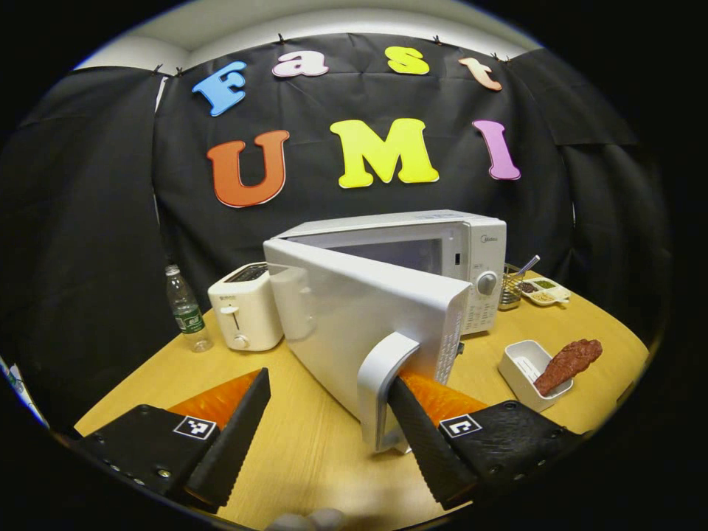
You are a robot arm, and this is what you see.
[request] Nearer to camera: the spot at 374,166, or the microwave door at 363,325? Tell me briefly.
[reply] Closer: the microwave door at 363,325
[request] distance camera the spot at 465,128
Answer in a sentence.
[reply] The depth is 71.3 cm.
[request] How far into the scene is the spot at 431,178, counting from the camera? Tell me briefly.
[reply] 76.5 cm from the camera.
[request] Determine whether the spot at 147,352 is positioned at a distance of less than 30 cm from the camera. Return a boolean.
[reply] False
[request] How much larger is the depth of the spot at 348,403 than that of the spot at 410,363? Tell me briefly.
[reply] About 10.4 cm further away.
[request] Compute the norm of the vector from the microwave door at 363,325 to the spot at 147,352. Tell me briefly.
[reply] Straight line: 90.1 cm.
[request] What distance separates the spot at 300,125 from the camera? Tell me briefly.
[reply] 69.6 cm or so.
